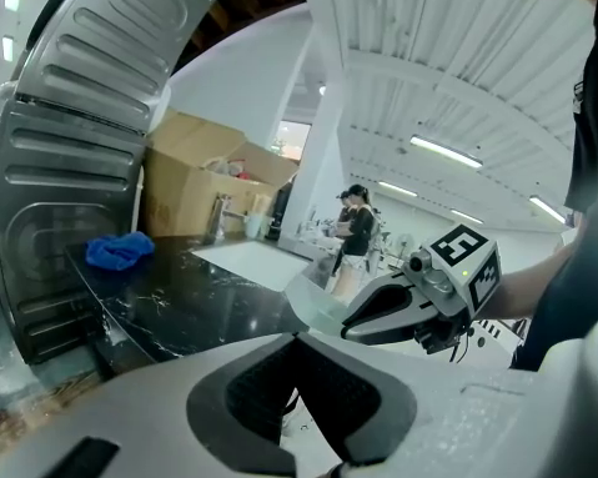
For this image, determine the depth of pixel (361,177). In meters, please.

roughly 4.588 meters

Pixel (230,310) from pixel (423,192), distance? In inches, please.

roughly 206.1 inches

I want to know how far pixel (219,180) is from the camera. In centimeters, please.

roughly 64.4 centimeters

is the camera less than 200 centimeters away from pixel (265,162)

yes

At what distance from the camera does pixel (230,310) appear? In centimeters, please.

roughly 30.1 centimeters

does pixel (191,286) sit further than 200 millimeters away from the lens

yes

